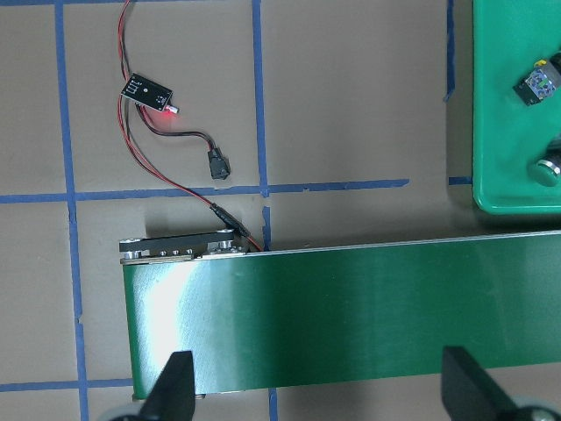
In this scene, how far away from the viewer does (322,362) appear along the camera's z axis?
0.450 meters

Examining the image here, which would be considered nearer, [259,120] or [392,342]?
[392,342]

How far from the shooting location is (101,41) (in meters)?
0.496

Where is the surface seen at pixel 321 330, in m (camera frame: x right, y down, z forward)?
(0.042, 0.130, 0.449)

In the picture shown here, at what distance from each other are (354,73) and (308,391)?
413 mm

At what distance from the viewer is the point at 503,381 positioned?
0.539 meters

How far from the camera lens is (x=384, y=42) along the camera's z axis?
512 millimetres

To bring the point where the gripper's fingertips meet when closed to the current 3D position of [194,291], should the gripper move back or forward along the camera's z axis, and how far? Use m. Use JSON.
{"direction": "forward", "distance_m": 0.281}

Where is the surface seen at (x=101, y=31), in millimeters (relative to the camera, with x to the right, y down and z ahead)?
(-222, -221, 495)

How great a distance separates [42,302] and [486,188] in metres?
0.583

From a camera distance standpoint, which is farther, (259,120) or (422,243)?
(259,120)

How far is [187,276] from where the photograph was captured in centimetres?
44.0

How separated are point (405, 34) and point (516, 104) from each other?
170 millimetres

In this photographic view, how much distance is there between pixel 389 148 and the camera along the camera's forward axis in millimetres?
520

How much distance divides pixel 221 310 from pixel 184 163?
0.617 ft

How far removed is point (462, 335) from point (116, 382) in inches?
16.80

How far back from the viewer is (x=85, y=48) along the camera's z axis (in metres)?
0.495

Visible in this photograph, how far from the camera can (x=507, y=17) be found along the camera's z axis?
0.515 m

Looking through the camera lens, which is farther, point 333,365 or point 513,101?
point 513,101

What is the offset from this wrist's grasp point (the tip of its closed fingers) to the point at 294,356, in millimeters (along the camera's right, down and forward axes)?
(1, 102, 289)

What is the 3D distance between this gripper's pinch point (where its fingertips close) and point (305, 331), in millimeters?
298

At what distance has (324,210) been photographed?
519 millimetres

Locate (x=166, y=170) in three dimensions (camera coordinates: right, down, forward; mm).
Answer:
(-145, -52, 507)

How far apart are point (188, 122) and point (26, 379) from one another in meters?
0.385

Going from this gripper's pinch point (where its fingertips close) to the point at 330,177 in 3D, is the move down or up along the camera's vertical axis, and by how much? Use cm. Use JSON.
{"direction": "up", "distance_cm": 10.1}
